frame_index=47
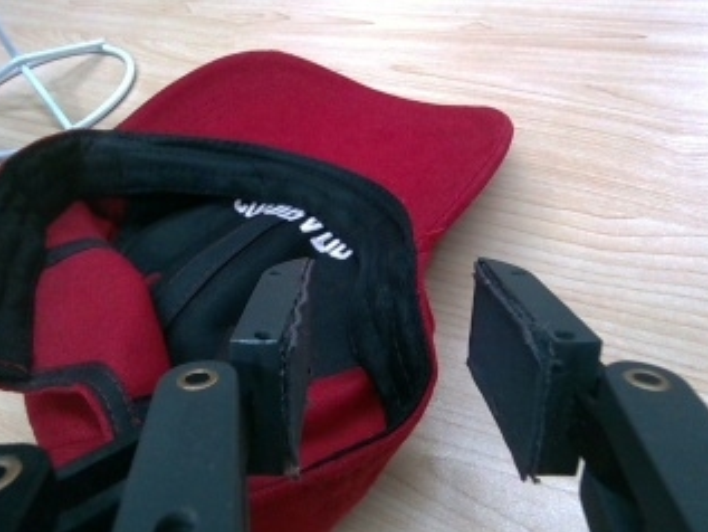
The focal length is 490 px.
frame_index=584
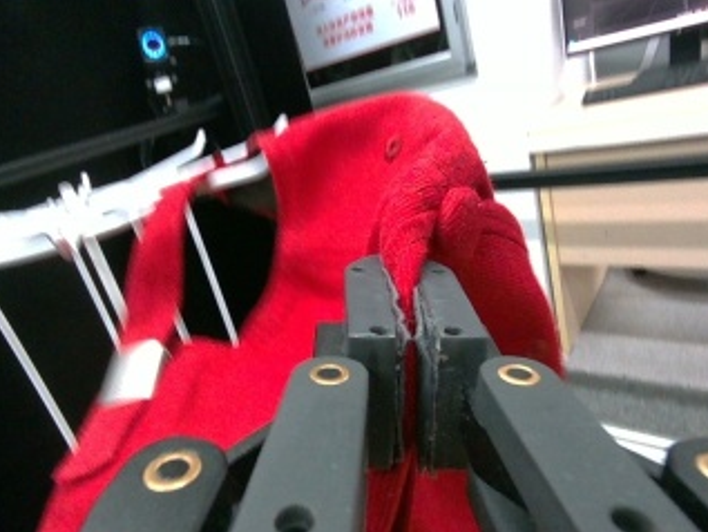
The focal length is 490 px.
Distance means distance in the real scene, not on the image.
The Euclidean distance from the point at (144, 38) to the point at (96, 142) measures 12.1 in.
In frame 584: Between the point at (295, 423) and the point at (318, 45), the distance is 62.0 in.
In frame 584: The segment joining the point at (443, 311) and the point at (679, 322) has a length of 68.1 in.
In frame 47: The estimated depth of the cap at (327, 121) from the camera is 10.2 in.
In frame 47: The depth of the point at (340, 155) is 9.7 in.
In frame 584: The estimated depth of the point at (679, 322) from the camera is 58.8 in.
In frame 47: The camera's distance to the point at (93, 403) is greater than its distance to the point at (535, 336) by 2.1 in.
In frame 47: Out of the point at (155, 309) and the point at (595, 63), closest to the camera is the point at (155, 309).
